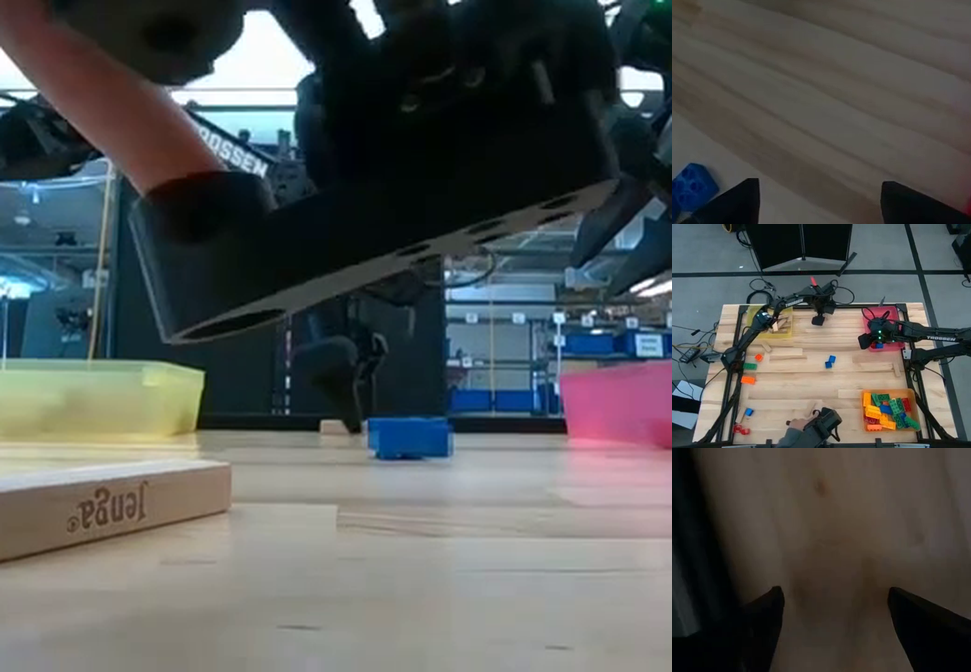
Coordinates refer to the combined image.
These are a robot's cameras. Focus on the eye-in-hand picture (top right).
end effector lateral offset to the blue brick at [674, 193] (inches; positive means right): -4.8
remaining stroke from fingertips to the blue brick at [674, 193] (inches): 5.5
